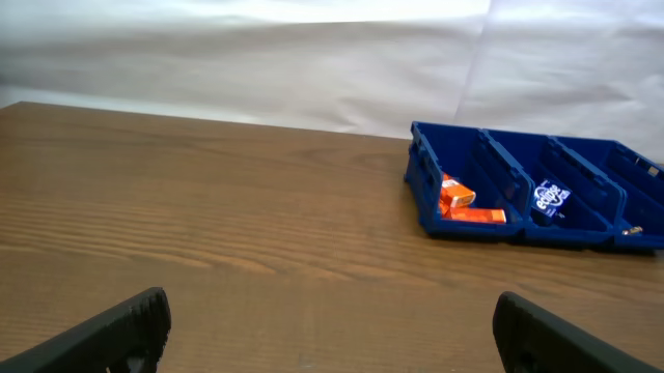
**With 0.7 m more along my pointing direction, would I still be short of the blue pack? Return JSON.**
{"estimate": false}

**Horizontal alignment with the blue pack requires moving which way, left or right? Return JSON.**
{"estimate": "right"}

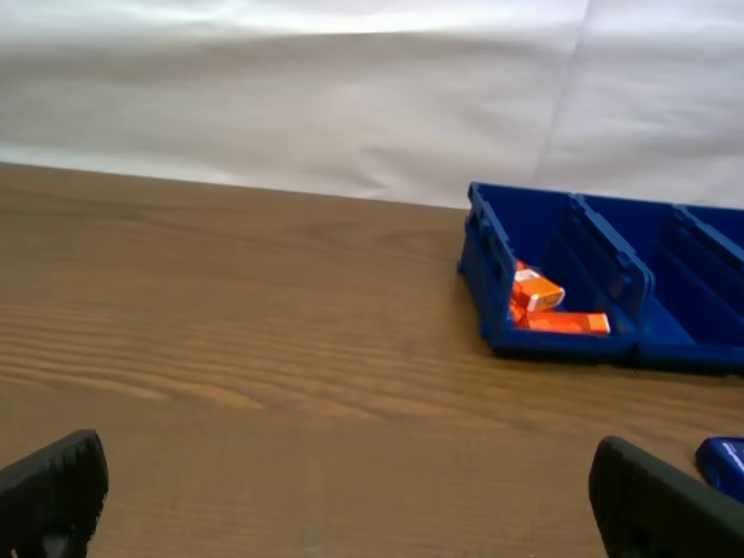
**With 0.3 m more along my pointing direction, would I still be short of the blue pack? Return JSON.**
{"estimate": false}

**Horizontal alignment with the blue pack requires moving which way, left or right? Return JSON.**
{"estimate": "right"}

